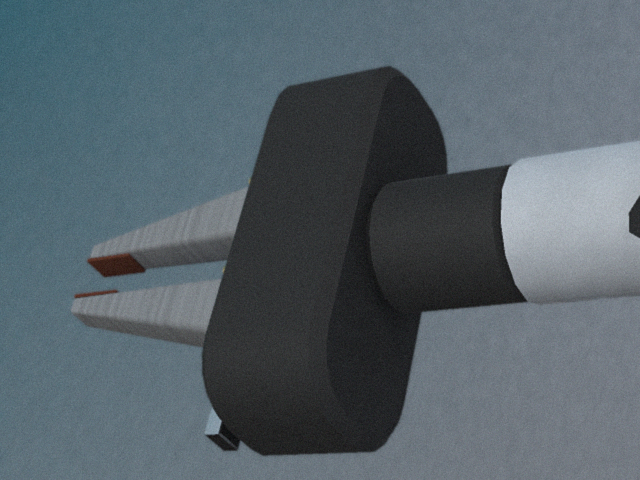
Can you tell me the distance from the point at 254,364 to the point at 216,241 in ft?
0.26

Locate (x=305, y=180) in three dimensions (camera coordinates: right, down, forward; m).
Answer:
(-0.004, -0.018, 0.399)

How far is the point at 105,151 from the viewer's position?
91.30 inches

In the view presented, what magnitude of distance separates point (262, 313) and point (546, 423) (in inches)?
62.50

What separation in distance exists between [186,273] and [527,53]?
85.8 centimetres

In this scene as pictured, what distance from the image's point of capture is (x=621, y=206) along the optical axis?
346mm

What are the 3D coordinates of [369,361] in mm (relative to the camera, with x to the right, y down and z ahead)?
(14, 36, 384)

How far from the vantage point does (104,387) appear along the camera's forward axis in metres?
1.94

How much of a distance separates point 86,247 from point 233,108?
42.6cm

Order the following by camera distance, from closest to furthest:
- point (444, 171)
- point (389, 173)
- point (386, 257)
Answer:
point (386, 257) < point (389, 173) < point (444, 171)

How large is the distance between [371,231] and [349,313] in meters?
0.03

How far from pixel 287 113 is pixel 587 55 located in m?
2.20

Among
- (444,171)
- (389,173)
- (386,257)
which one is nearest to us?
(386,257)

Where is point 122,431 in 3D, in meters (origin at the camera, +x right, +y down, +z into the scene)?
(-0.284, 0.275, 1.886)

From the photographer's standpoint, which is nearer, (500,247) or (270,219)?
(500,247)

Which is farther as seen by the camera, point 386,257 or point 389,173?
point 389,173

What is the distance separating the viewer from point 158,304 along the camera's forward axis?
432 millimetres

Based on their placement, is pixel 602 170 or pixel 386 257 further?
pixel 386 257

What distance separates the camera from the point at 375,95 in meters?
0.41

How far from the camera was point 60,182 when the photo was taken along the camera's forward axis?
2.26m

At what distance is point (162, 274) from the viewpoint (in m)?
2.11

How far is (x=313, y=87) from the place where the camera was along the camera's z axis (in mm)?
425

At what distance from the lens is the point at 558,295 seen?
36.8 cm
